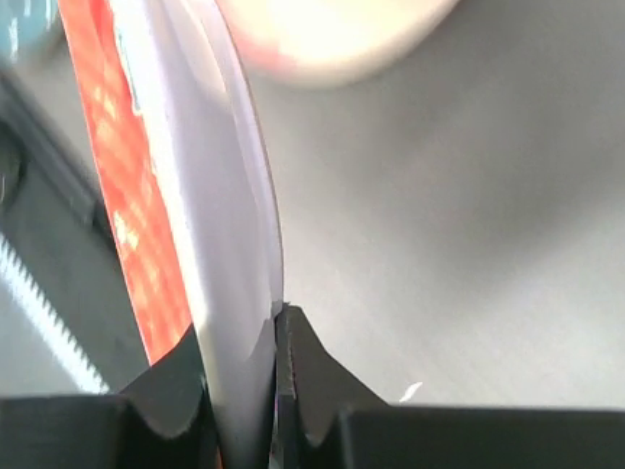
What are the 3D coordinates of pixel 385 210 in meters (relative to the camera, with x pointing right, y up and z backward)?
(0.046, 0.015, -0.370)

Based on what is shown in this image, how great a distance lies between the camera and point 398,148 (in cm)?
36.0

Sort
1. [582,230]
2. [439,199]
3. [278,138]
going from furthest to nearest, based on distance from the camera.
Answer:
[278,138]
[439,199]
[582,230]

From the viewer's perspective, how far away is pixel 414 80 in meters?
0.350

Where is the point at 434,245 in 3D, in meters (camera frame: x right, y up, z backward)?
(0.075, -0.007, -0.359)

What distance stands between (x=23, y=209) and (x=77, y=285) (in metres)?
0.096

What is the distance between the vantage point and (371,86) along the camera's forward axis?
362mm

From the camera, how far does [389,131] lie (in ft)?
1.185

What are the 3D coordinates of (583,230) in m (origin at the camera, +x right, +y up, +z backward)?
(0.148, 0.002, -0.322)

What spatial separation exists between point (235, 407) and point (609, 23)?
0.296 meters

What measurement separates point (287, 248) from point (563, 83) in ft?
0.655

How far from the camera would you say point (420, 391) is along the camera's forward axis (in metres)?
0.377

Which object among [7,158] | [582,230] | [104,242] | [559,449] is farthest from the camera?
[7,158]

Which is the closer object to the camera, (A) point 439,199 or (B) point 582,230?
(B) point 582,230

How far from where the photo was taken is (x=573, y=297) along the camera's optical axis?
12.94 inches

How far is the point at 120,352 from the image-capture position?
495 mm

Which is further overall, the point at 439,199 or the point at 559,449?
the point at 439,199

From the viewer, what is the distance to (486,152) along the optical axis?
338 millimetres

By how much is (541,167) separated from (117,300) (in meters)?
0.353

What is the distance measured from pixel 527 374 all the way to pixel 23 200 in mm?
457

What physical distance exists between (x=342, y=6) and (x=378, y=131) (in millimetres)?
81

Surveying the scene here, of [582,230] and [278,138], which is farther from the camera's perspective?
[278,138]

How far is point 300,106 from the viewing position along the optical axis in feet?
1.266
